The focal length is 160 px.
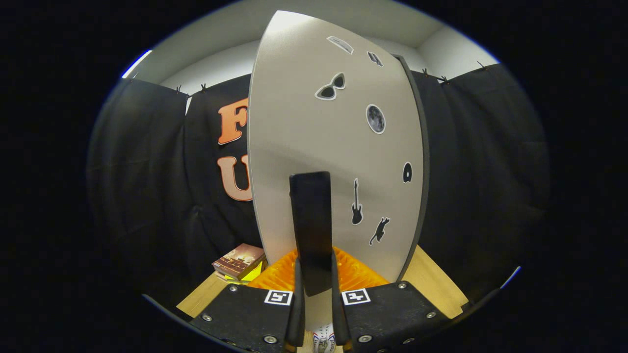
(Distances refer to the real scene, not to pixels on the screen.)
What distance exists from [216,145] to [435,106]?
1586 millimetres

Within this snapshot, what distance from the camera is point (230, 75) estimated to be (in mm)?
989

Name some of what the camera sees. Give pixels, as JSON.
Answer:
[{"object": "black upright handle", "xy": [310, 211]}]

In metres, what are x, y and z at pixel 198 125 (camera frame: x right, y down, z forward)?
(-0.953, -0.522, 0.935)

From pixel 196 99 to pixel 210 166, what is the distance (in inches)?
31.05

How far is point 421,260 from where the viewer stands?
56.3 centimetres

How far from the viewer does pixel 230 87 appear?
901 millimetres

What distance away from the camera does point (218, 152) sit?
949 mm

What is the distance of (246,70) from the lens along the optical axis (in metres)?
0.977

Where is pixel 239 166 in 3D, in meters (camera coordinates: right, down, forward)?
(-0.506, -0.118, 0.945)

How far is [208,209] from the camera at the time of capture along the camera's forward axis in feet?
3.180

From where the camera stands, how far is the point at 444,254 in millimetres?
844

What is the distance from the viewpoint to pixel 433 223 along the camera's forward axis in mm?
908

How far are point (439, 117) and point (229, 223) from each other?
1718 millimetres

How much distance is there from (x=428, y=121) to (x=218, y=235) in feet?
5.773
